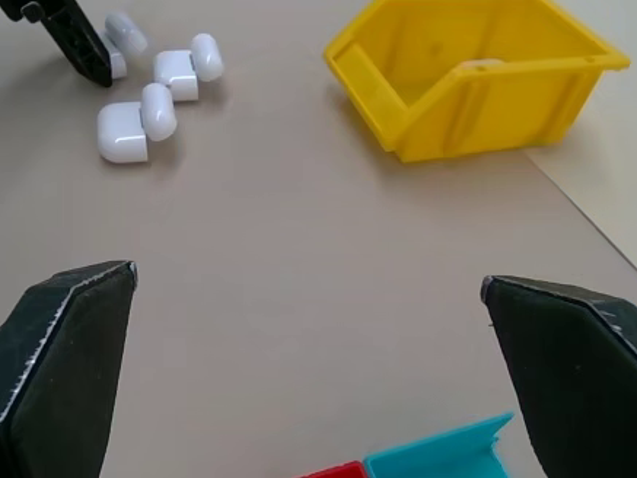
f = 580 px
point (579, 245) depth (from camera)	364 millimetres
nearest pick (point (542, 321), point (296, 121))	Point (542, 321)
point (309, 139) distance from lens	397 millimetres
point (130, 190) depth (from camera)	338 millimetres
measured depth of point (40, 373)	59 millimetres
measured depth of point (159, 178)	350 millimetres
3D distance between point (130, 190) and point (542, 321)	294 millimetres
